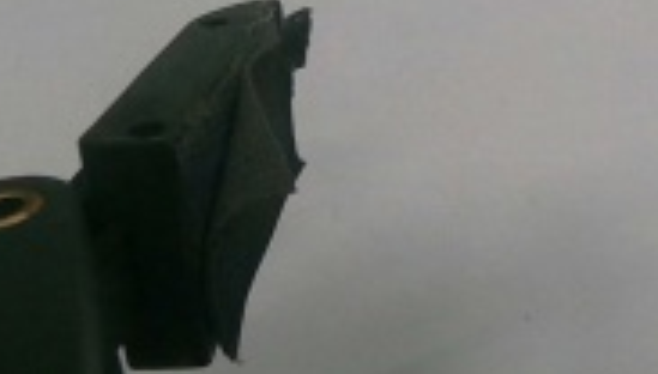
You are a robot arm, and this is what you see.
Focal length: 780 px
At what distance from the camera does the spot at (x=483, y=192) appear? Maybe 0.15 m.
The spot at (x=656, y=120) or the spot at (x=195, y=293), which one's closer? Going with the spot at (x=195, y=293).
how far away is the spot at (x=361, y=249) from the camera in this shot 0.15 m, roughly.
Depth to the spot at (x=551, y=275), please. Approximately 0.14 m.
